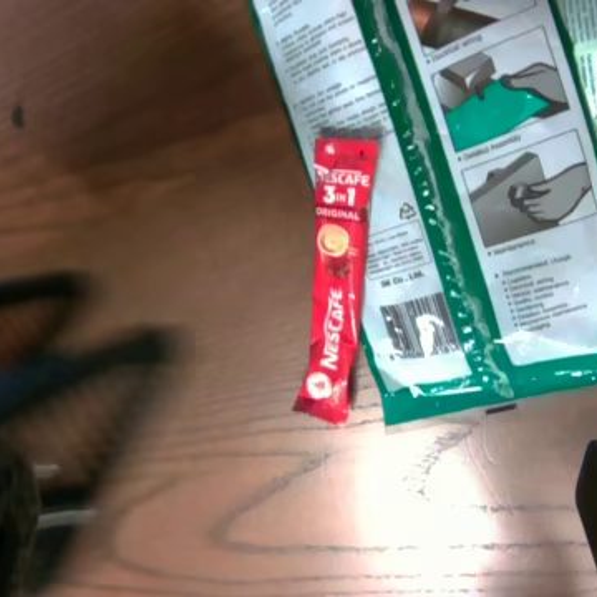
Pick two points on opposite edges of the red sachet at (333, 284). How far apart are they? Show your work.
Actual size ≈ 14.8 cm
Endpoints: (321, 416), (348, 140)
Size in pixels = √((348 - 321)² + (416 - 140)²) = 277 px
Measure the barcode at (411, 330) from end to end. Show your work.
Actual size ≈ 3.2 cm
Endpoints: (388, 336), (450, 321)
Size in pixels = √((450 - 388)² + (336 - 321)²) = 64 px
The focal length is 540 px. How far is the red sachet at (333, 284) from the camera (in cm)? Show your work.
Distance = focal length × actual size / size in pixels = 540 × 14.8 / 277 = 28.9 cm
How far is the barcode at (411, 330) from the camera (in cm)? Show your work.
Distance = focal length × actual size / size in pixels = 540 × 3.2 / 64 = 27.0 cm
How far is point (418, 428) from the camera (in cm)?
29.8
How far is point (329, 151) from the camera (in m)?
0.27
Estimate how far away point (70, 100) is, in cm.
34.0
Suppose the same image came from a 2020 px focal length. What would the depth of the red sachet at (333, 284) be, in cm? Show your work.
Distance = focal length × actual size / size in pixels = 2020 × 14.8 / 277 = 107.9 cm
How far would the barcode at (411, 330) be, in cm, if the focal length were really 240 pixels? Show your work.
Distance = focal length × actual size / size in pixels = 240 × 3.2 / 64 = 12.0 cm
